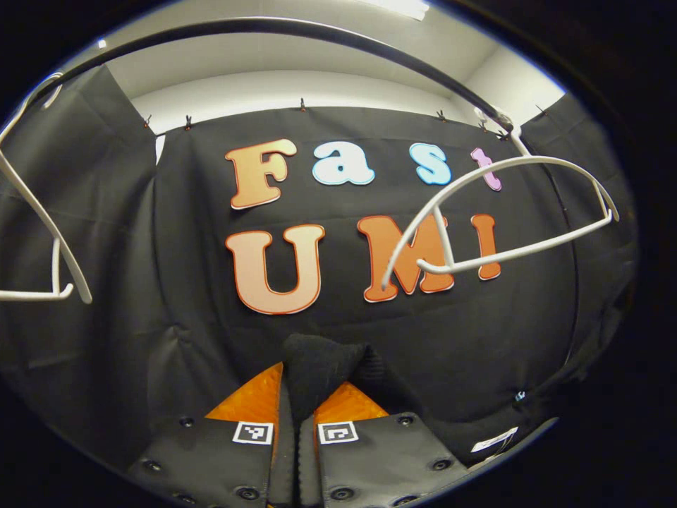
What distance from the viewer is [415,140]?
0.836 m

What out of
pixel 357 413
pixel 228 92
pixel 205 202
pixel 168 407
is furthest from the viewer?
pixel 228 92

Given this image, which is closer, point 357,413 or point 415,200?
point 357,413

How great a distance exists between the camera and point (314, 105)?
90.6cm

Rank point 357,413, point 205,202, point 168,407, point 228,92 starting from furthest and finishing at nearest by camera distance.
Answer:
point 228,92
point 205,202
point 168,407
point 357,413

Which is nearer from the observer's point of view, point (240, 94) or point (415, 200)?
point (415, 200)

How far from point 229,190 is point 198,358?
2.333ft

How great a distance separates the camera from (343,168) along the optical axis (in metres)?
0.779

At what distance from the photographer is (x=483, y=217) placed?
31.49 inches

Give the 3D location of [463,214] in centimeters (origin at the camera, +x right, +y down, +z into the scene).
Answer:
(51.2, -17.5, 80.0)

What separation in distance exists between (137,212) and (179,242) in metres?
0.210

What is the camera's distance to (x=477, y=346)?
2.480 ft

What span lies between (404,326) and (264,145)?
91.8 centimetres

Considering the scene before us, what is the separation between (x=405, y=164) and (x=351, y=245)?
1.423 ft

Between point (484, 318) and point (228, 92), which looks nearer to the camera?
point (484, 318)

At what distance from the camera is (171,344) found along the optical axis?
1.782ft

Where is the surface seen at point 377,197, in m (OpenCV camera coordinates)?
(0.145, -0.228, 0.779)

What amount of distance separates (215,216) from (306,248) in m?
0.355

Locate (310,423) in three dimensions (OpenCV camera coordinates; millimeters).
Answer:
(-7, 75, 64)

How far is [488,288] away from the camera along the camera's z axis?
2.572 feet

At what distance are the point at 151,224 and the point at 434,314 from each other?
1.102 meters

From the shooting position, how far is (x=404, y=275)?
77.2 cm

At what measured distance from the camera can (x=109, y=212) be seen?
0.390m
